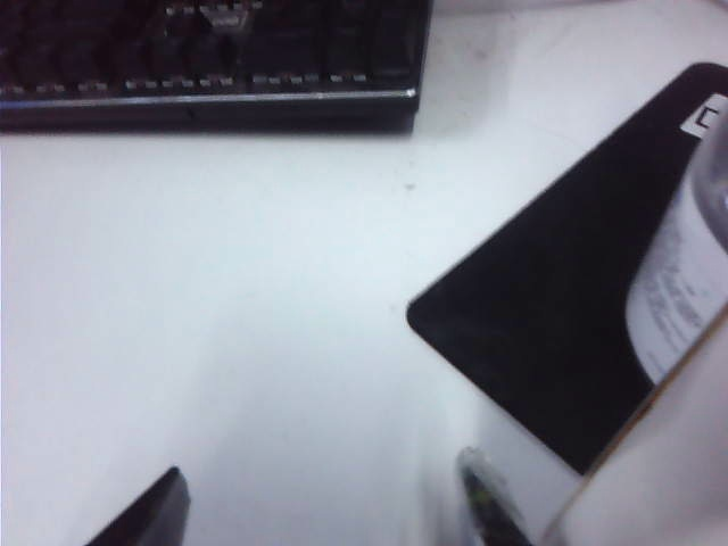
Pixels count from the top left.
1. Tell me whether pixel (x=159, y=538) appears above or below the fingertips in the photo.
below
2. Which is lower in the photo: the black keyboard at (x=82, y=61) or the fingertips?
the fingertips
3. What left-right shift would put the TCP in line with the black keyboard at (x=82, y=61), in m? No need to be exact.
left by 0.13
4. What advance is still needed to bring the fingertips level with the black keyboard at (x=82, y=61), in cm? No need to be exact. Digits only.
20
